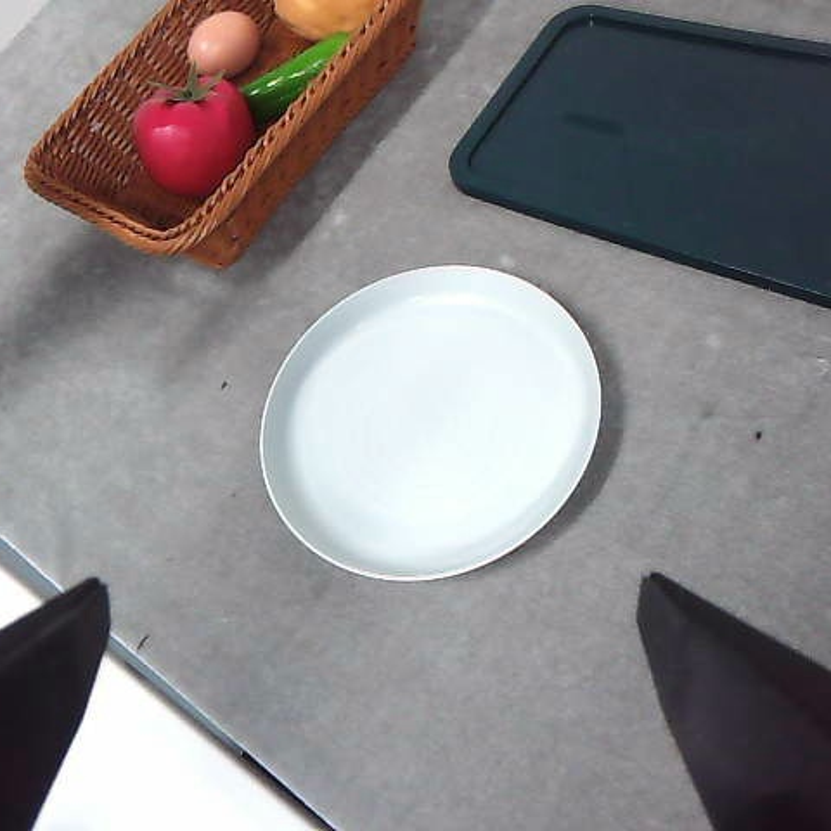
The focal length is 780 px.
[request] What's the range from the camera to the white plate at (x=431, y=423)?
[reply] 42.5cm
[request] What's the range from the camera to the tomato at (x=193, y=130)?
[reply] 49.8cm
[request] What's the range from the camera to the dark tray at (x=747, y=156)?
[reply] 43.5cm
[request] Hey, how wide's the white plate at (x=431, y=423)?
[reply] 18.4cm
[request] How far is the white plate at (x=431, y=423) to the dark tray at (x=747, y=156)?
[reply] 23.0cm
